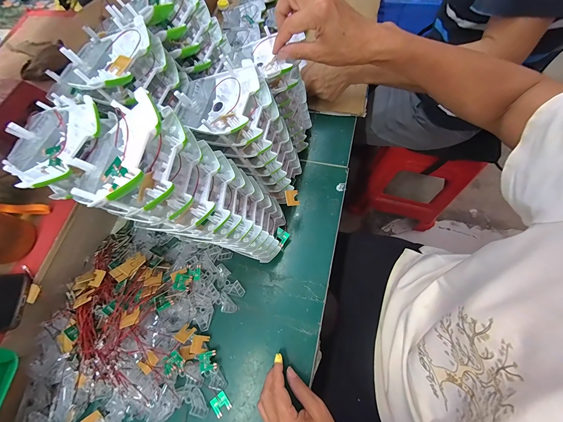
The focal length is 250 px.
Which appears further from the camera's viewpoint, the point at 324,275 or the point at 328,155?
the point at 328,155

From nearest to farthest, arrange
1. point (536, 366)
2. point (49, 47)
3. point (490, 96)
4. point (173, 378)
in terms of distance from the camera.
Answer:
1. point (536, 366)
2. point (490, 96)
3. point (173, 378)
4. point (49, 47)

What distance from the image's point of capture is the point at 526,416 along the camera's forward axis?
0.652ft

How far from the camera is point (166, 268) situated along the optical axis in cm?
41.7

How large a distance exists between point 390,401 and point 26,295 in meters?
0.595

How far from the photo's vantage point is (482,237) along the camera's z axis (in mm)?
1121

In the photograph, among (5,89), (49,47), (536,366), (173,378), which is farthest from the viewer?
(49,47)

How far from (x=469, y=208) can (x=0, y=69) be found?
1.668m

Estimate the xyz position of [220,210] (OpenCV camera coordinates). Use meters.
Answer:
(-0.069, -0.001, 0.279)

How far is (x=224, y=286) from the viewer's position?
423 millimetres

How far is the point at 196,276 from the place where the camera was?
417 millimetres

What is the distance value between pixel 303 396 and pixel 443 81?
1.512ft

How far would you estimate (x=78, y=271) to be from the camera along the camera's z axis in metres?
0.434

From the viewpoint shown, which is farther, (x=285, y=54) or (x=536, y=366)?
(x=285, y=54)

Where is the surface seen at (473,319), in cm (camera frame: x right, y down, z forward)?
(20.6, 11.6, 26.5)

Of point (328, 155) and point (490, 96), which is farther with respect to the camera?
point (328, 155)

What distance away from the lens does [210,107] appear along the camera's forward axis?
329 mm

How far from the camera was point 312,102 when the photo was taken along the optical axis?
53.4 centimetres

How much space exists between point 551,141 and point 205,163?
0.355 m

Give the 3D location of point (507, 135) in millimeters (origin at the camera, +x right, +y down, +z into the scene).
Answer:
(288, -96, 315)

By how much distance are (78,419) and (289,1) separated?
64.8cm

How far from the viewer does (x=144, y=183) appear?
211 mm

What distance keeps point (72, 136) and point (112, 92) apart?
0.234 ft
